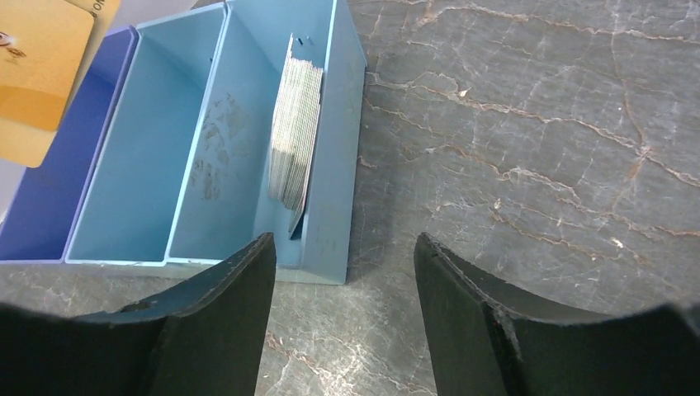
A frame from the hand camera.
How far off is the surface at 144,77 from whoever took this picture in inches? Estimated at 9.8 inches.
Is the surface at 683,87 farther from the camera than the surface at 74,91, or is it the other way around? The surface at 683,87 lies farther out.
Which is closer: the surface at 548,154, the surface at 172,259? The surface at 172,259, by the look of it.
